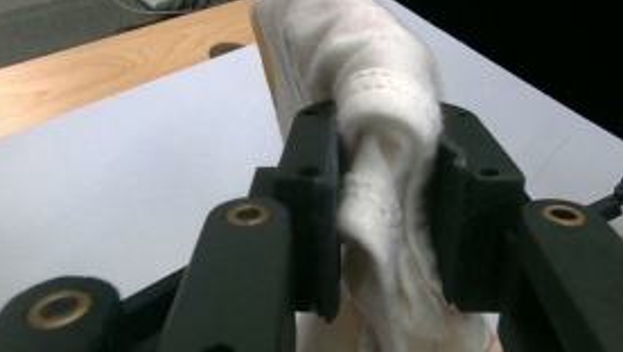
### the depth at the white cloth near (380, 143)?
Looking through the camera, the white cloth near (380, 143) is about 3.9 in away.

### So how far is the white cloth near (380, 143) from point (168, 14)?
Between the white cloth near (380, 143) and point (168, 14), the distance is 69.6 in.

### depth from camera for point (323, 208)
Relative to the camera, point (323, 208) sits at a depth of 3.3 in.

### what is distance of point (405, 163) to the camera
The photo places point (405, 163) at a depth of 3.8 in.

